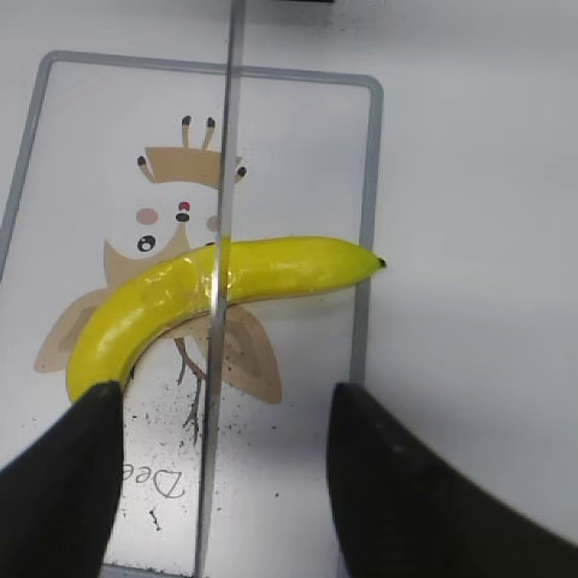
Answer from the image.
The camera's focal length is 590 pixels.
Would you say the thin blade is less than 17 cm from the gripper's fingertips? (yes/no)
no
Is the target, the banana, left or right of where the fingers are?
I'd say left.
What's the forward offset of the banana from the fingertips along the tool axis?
18.6 cm.
